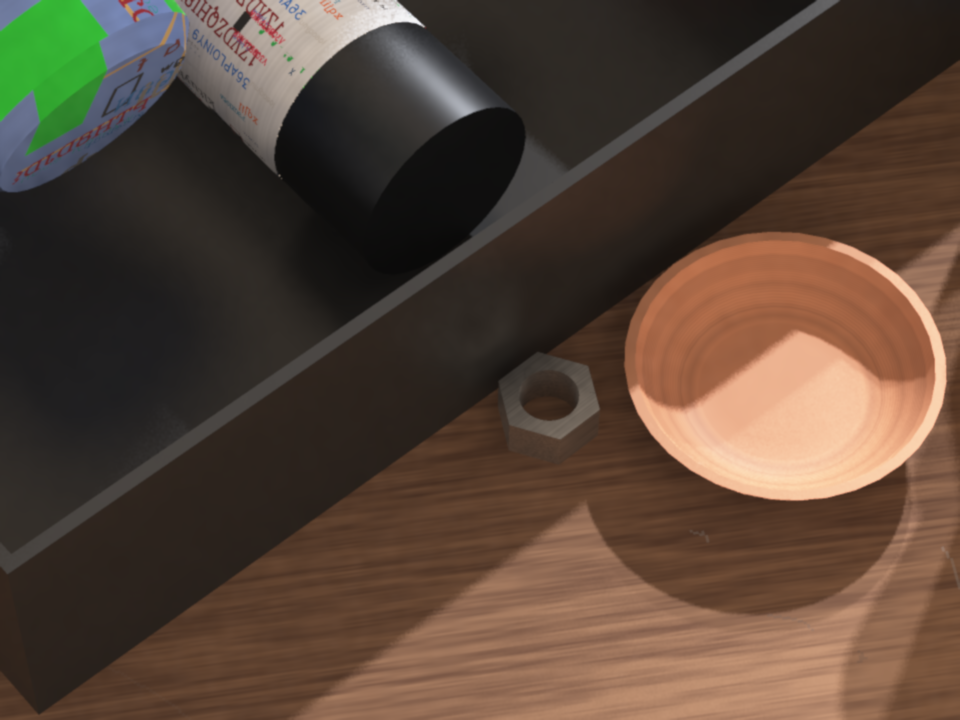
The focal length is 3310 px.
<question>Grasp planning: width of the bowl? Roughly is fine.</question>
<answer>4 inches</answer>
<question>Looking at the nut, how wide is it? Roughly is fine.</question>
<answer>1 inch</answer>
